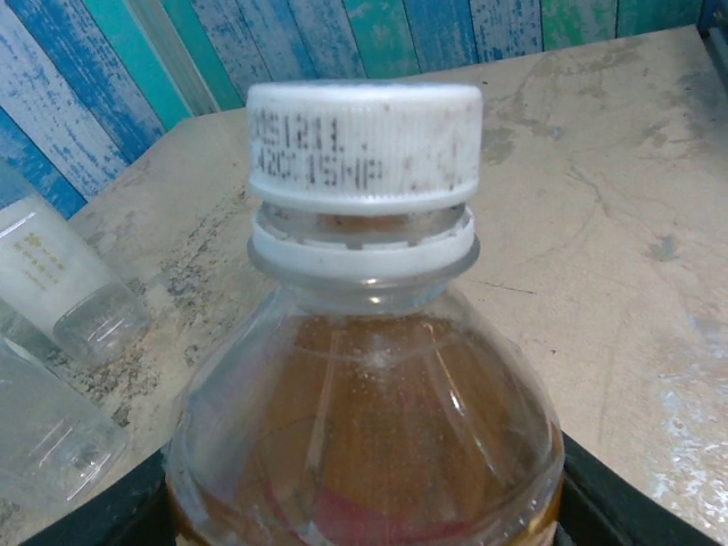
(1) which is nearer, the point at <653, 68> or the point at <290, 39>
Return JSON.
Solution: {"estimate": "point at <653, 68>"}
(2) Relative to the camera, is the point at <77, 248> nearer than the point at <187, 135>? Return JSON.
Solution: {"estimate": true}
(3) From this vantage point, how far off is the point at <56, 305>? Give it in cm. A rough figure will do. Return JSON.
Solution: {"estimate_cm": 30}
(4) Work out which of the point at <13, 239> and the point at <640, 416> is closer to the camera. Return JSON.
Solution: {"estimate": "point at <640, 416>"}
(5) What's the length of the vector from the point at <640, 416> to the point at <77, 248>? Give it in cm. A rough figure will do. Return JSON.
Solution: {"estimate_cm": 35}
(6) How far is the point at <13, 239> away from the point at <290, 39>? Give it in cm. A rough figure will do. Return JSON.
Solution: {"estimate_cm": 51}
